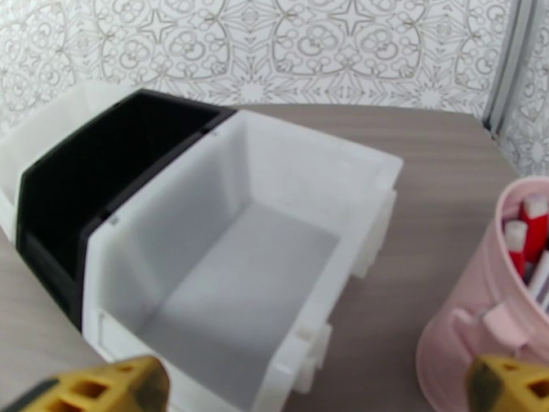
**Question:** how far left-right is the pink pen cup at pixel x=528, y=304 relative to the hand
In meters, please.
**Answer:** Right: 0.065 meters

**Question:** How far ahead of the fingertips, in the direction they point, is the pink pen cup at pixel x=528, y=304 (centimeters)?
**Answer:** Roughly 1.1 centimeters

